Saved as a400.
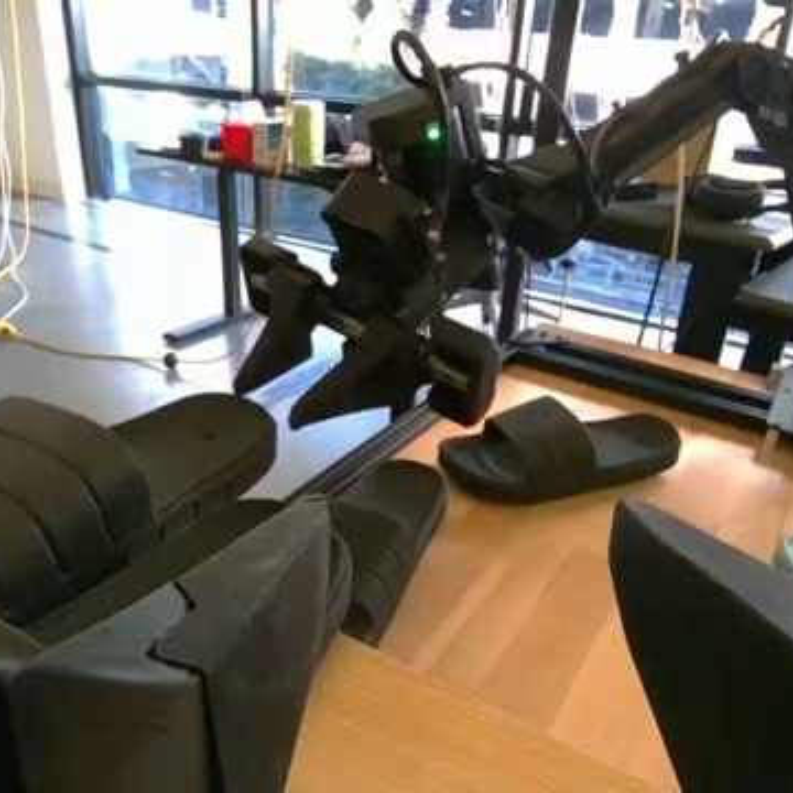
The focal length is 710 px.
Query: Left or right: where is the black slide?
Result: right
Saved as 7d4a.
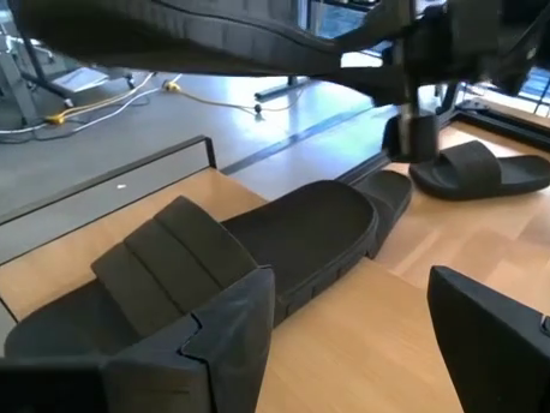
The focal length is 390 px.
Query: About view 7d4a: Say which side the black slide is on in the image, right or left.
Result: right
